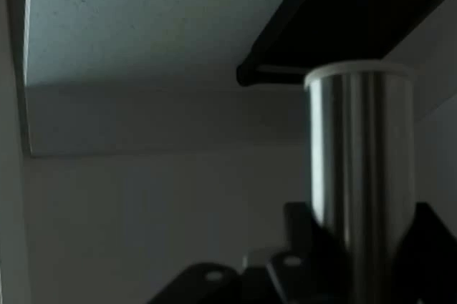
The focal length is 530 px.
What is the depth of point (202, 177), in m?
0.835
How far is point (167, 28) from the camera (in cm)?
69.7
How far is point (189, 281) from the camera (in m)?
0.116
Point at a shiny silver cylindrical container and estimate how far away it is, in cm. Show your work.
Location: (361, 129)
Edges: (312, 210), (416, 206)
Span in pixels = sqrt((416 - 312)**2 + (210 - 206)**2) = 104 px
Real span ~ 2.9 cm
Distance = focal length * real span / span in pixels = 530 * 2.9 / 104 = 14.8 cm
